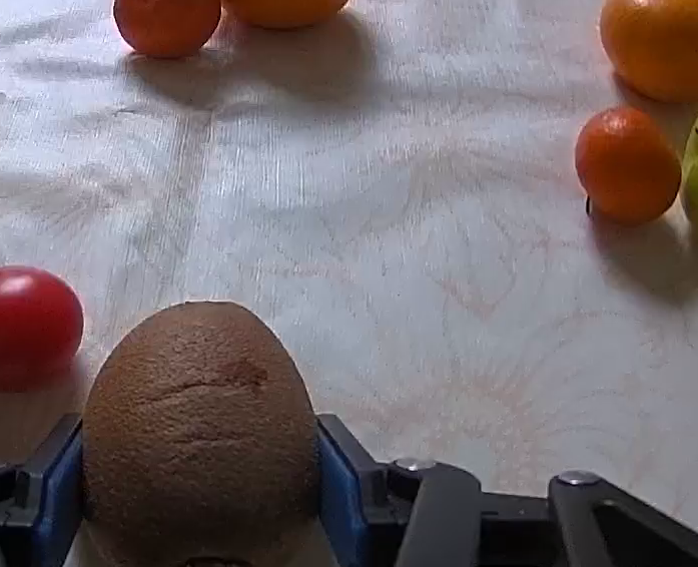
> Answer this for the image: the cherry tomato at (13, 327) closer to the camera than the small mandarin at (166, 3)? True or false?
True
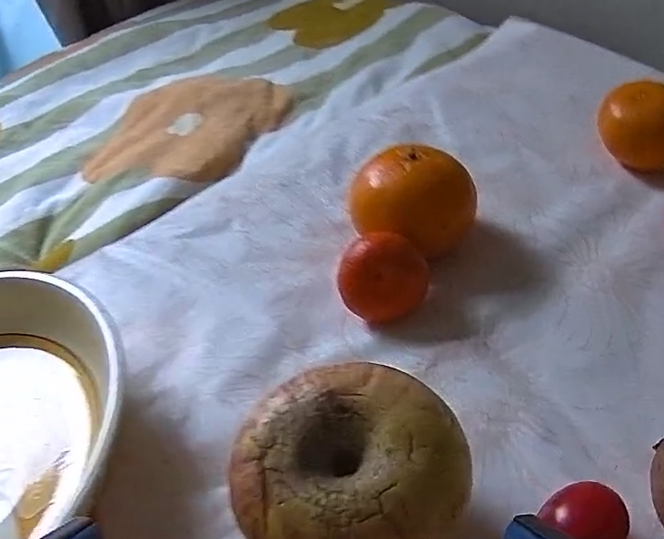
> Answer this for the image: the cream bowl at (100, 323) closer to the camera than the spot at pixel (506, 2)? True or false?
True
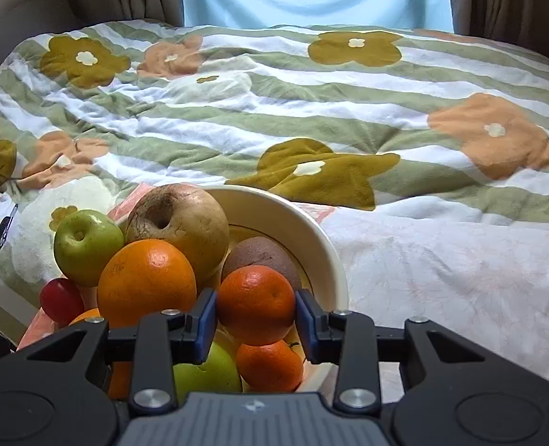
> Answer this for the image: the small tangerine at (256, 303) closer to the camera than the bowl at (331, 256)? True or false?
True
